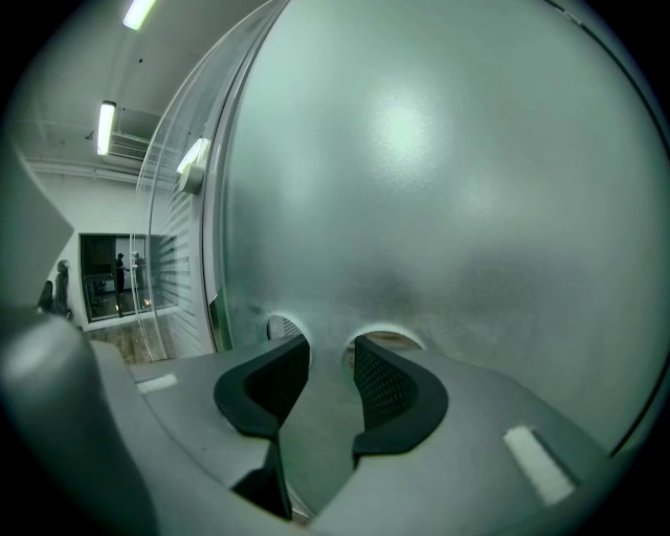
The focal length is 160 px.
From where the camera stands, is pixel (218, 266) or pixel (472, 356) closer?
pixel (472, 356)

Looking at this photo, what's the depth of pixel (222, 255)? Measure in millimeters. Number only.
141

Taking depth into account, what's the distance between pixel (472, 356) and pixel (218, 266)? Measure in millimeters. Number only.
232

